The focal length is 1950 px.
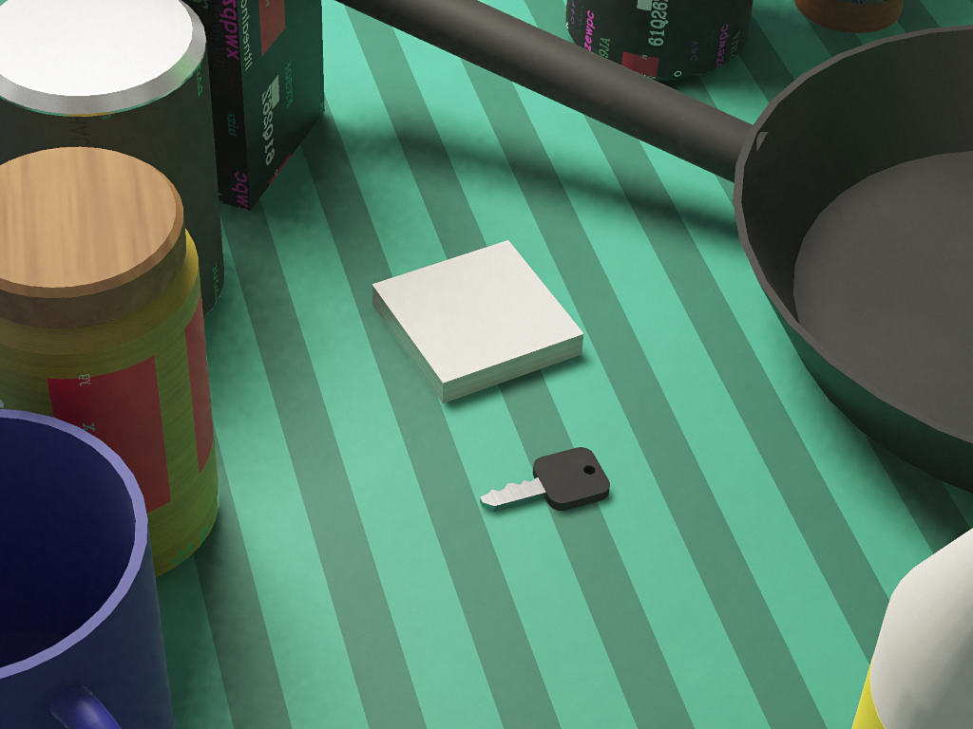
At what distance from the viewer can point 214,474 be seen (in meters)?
0.605

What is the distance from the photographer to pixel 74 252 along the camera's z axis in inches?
20.59

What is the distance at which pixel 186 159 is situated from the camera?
63.1cm

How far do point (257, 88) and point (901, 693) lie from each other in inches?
14.49

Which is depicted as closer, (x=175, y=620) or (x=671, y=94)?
(x=175, y=620)

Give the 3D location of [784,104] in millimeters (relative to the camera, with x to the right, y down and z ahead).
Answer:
(110, -96, 718)

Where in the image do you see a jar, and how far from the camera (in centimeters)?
[111, 327], 52.6 centimeters

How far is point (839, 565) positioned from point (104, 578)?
9.04 inches

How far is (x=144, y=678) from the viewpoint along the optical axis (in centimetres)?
50.7

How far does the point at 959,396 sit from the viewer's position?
669 millimetres

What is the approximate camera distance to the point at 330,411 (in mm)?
658

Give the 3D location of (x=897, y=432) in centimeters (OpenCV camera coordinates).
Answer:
(13.2, 2.2, 62.8)

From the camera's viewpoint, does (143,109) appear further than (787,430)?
No

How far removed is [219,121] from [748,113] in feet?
0.713

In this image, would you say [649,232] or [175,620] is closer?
[175,620]

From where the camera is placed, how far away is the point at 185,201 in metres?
0.641

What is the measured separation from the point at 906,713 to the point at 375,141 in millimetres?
397

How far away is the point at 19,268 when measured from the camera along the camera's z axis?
20.37 inches
